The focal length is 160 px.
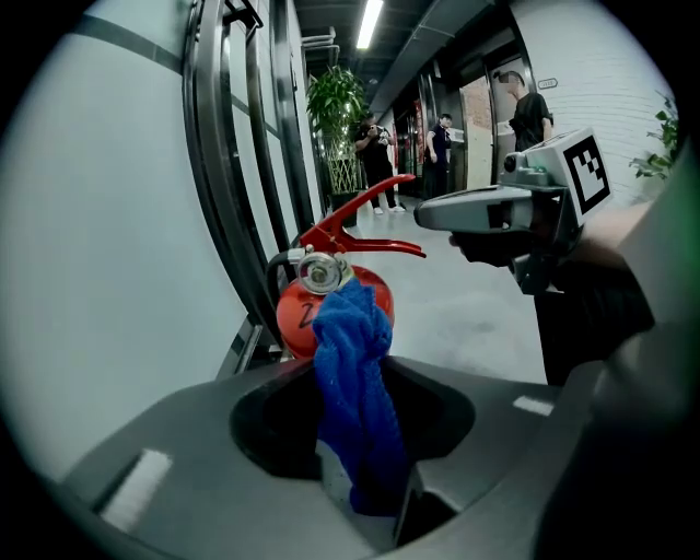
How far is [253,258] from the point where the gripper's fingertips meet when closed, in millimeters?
303

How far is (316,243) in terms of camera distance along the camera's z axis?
136 mm

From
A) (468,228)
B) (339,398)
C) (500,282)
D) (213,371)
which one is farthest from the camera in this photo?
(500,282)

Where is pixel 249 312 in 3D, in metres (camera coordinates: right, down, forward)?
(-0.272, 0.095, 0.409)

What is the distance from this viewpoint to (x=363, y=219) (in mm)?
2234

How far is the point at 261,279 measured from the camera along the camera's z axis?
34.1 cm

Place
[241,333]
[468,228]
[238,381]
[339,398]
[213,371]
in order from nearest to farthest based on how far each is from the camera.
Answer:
[238,381] < [339,398] < [468,228] < [213,371] < [241,333]

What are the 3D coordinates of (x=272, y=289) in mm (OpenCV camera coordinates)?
(-90, 14, 186)

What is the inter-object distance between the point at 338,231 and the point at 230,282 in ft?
1.176

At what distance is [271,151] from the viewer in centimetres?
65.9

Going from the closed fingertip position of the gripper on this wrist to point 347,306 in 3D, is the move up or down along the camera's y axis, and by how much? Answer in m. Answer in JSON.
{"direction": "up", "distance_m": 0.035}

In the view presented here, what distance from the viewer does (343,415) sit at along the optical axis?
73 mm

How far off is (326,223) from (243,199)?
1.454ft

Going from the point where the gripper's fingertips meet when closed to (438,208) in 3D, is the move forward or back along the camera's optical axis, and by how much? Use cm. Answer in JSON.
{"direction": "forward", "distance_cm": 2.7}

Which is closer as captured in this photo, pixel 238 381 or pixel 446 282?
pixel 238 381

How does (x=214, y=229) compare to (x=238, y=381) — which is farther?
(x=214, y=229)

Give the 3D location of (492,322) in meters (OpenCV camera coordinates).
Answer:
(0.616, 0.190, 0.563)

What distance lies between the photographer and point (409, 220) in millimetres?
1992

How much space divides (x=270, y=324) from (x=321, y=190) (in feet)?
7.292

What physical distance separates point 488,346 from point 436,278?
47.5cm

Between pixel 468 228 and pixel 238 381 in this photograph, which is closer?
pixel 238 381

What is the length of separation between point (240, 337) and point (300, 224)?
93.5 cm

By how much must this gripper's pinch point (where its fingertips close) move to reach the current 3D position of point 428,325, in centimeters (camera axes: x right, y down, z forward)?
(31.1, 13.9, 50.4)

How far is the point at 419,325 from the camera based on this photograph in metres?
0.622

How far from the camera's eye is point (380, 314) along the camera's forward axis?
10.3 centimetres

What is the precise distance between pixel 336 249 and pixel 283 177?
993 mm

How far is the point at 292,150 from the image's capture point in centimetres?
90.1
